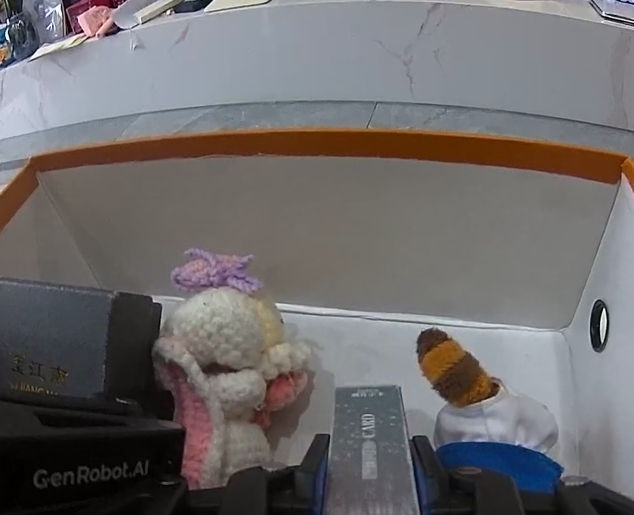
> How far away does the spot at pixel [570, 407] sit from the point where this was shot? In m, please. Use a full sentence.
The spot at pixel [570, 407] has a depth from the camera of 0.205 m.
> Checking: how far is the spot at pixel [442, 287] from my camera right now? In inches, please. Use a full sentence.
Seen from the camera, the spot at pixel [442, 287] lies at a depth of 9.3 in.
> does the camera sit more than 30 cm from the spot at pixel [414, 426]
no
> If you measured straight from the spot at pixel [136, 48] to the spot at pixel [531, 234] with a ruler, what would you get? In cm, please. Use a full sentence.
A straight line from the spot at pixel [136, 48] to the spot at pixel [531, 234] would be 146.6 cm long.
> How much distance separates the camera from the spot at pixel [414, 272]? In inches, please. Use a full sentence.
The depth of the spot at pixel [414, 272] is 9.2 in.
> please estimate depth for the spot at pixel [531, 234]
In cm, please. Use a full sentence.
The spot at pixel [531, 234] appears at a camera distance of 19.9 cm.
